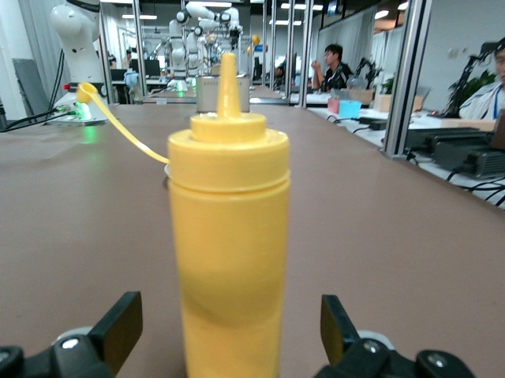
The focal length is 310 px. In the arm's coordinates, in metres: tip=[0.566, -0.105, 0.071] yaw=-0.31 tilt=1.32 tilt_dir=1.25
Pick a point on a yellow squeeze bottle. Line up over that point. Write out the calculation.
Yellow squeeze bottle: at (229, 161)
Going straight down, the gripper lands at: (234, 301)
Offset right in the picture ≈ 0.000 m
Offset up in the picture ≈ -0.014 m (measured in the arm's xy plane; from this camera angle, the point appears above the landing spot)
Picture right, in the arm's axes = (cos(yaw), sin(yaw)) = (cos(-0.31), sin(-0.31)) = (0.952, -0.305)
Picture up, in the arm's axes = (-sin(yaw), cos(yaw)) = (0.305, 0.952)
Move = offset right × picture right + offset up × picture up = 0.000 × (0.952, -0.305) + (-0.014) × (0.305, 0.952) = (-0.004, -0.013) m
Goal = tip + move = (0.566, -0.105) + (-0.004, -0.013) = (0.562, -0.118) m
Length of the move = √((-0.004)² + (-0.013)²) = 0.014 m
Lined up before the move (within 0.02 m)? 0.014 < 0.02, so yes
